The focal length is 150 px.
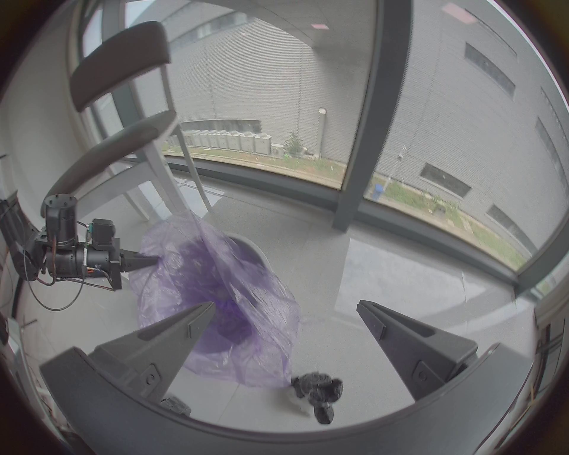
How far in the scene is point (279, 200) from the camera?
2.328 feet

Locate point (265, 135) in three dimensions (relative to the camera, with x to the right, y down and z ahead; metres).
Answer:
(-0.084, -0.407, 0.610)

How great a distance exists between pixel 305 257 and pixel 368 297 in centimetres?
25.2

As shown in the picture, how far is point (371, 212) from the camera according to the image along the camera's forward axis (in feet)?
1.900

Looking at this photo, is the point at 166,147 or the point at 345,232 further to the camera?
the point at 166,147

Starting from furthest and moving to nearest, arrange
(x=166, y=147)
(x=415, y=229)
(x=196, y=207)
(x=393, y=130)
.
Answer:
(x=166, y=147) → (x=196, y=207) → (x=415, y=229) → (x=393, y=130)

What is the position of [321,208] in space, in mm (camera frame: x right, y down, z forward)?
(167, -86, 672)

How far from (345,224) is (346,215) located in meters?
0.048

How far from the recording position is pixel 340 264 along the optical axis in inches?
20.02

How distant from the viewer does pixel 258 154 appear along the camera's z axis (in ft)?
2.282

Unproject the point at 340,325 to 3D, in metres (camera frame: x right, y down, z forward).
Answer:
(0.163, 0.283, 0.388)

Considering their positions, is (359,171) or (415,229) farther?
(415,229)

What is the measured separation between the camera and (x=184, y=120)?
0.678 meters

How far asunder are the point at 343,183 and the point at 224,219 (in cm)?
52.3

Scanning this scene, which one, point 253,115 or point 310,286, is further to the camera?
point 253,115

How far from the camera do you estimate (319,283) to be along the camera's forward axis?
471mm

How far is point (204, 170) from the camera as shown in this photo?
0.799 m

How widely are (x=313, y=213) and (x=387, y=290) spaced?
0.417 metres

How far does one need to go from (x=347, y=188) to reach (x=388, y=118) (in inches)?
9.24

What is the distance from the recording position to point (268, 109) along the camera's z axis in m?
0.518

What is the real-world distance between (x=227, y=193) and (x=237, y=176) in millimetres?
102

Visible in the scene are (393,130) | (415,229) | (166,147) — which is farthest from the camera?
(166,147)

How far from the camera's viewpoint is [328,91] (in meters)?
0.395
